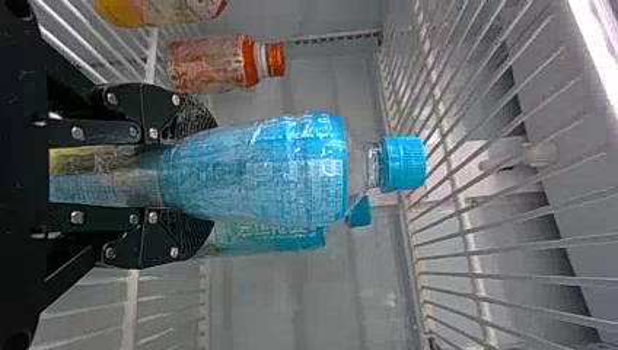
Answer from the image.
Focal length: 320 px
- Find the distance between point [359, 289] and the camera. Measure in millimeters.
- 431 mm
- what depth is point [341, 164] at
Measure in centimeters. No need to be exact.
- 13 cm
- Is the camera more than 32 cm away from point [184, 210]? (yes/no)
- no
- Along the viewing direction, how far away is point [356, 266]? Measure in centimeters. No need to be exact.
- 44 cm
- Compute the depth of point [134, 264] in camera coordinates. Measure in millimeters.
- 130 mm
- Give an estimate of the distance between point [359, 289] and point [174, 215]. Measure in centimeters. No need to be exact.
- 34 cm
